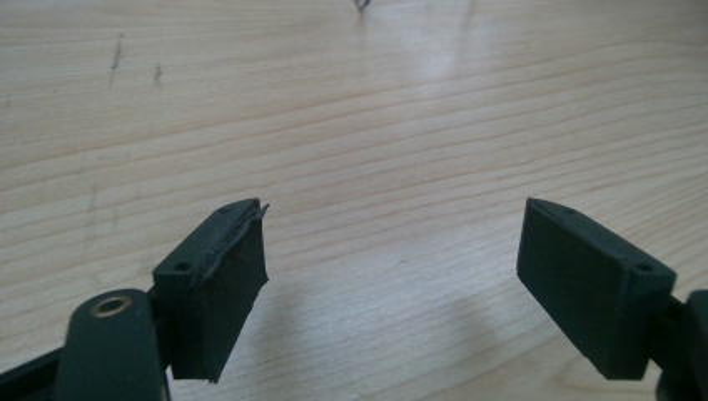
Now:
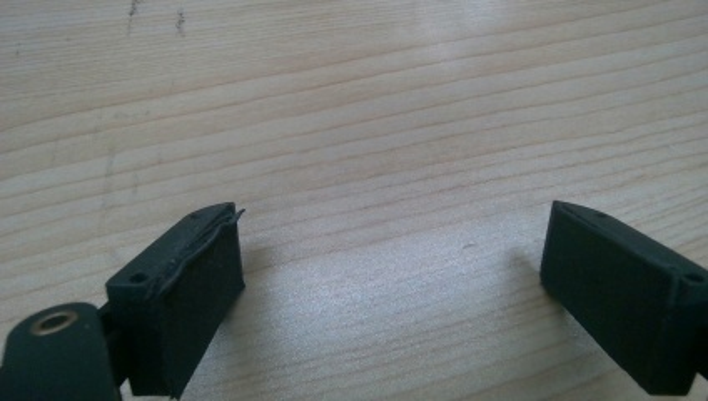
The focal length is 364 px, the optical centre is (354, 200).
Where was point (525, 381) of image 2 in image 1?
[446, 371]
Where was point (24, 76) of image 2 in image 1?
[14, 123]
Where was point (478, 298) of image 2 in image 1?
[409, 304]
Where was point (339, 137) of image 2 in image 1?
[295, 173]
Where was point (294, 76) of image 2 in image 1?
[258, 121]
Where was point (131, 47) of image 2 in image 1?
[113, 97]
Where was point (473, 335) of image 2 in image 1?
[405, 335]
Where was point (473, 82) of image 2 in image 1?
[409, 124]
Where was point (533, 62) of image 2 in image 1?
[459, 107]
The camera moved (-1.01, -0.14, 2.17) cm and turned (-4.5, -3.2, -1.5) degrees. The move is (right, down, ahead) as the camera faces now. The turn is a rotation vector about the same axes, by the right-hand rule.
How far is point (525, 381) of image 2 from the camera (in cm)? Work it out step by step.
In image 1: (446, 371)
Lens distortion: small
Corrected for the turn = (446, 371) rotated by (4.5, 3.2, 1.5) degrees = (460, 342)
Shift in x = 460 - 525 = -65 px
Pixels from centre = 460 - 354 = 106 px
Depth = (focal length · move right - pixels from centre · move ahead) / shift = (364 · (-1.01) - 106 · 2.17) / (-65) = (-367.64 - 230.02) / (-65) = -597.66 / (-65) = 9.2 cm
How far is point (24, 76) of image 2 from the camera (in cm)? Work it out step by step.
In image 1: (14, 123)
Lens distortion: small
Corrected for the turn = (14, 123) rotated by (4.5, 3.2, 1.5) degrees = (46, 89)
Shift in x = 46 - 24 = 22 px
Pixels from centre = 46 - 354 = -308 px
Depth = (focal length · move right - pixels from centre · move ahead) / shift = (364 · (-1.01) - (-308) · 2.17) / 22 = (-367.64 - (-668.36)) / 22 = 300.72 / 22 = 13.7 cm
